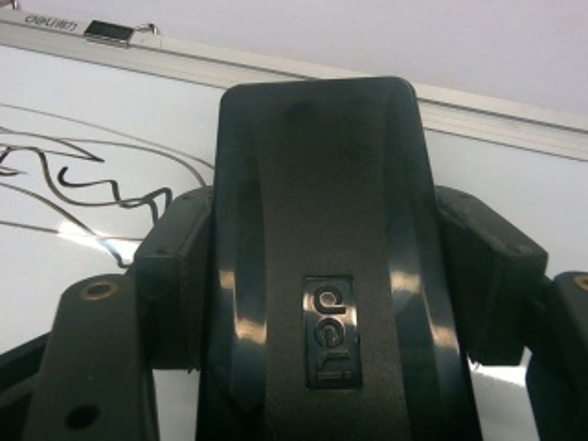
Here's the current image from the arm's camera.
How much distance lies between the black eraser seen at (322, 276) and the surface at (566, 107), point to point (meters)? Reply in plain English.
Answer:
Somewhere around 0.128 m.
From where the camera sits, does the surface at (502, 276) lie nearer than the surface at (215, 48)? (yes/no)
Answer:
yes
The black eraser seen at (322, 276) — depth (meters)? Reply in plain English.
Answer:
Its depth is about 0.076 m.
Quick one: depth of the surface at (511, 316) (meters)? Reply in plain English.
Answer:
0.071 m, roughly.
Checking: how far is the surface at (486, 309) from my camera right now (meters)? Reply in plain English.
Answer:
Approximately 0.071 m.
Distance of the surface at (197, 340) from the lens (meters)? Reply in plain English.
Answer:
Its depth is about 0.075 m.
